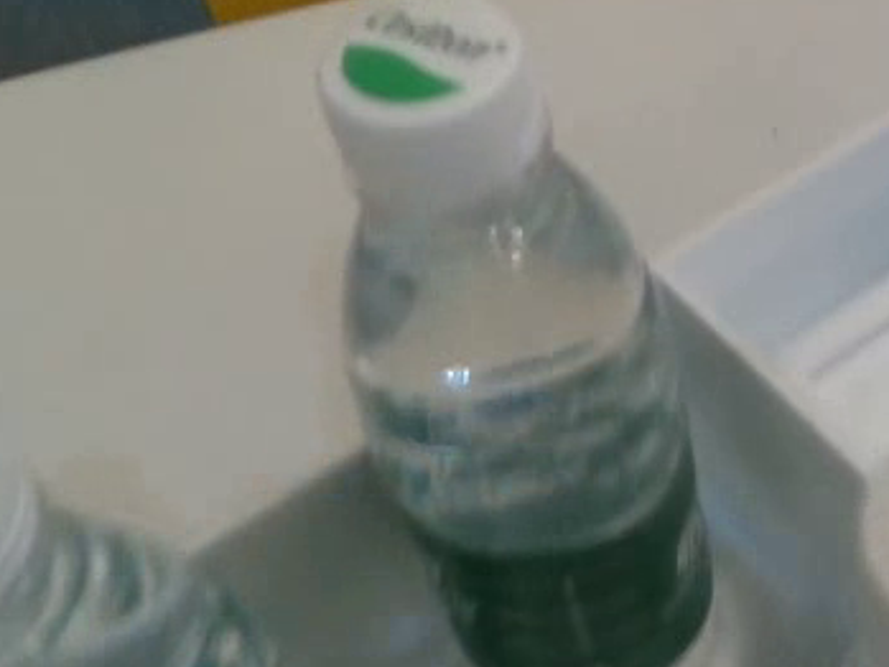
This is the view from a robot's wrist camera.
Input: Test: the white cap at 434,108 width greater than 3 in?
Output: No.
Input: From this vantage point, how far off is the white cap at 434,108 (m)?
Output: 0.227 m.
